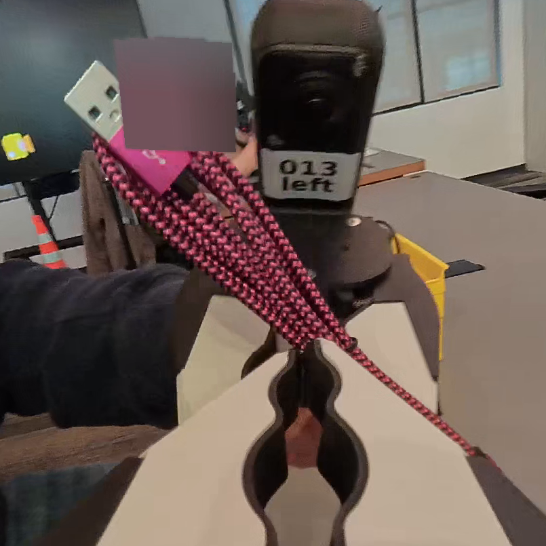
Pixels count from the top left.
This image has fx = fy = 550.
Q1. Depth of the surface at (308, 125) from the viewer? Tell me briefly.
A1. Its depth is about 0.220 meters.

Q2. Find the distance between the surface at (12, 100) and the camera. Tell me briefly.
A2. The camera is 3.687 meters from the surface at (12, 100).

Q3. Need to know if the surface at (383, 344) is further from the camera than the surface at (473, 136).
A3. no

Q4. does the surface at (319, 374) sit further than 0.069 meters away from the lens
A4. yes

